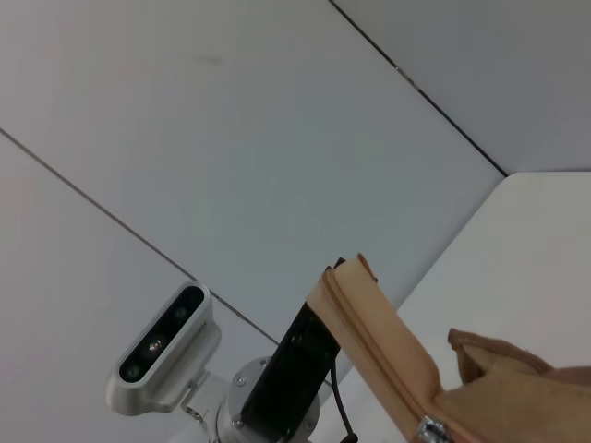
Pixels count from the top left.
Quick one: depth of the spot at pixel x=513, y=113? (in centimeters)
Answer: About 67.5 centimeters.
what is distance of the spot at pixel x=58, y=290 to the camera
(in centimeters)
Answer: About 70.5 centimeters.
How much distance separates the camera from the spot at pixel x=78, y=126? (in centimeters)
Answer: About 69.4 centimeters.
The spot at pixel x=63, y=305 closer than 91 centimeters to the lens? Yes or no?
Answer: Yes.
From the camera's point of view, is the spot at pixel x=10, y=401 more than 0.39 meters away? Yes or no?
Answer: Yes.
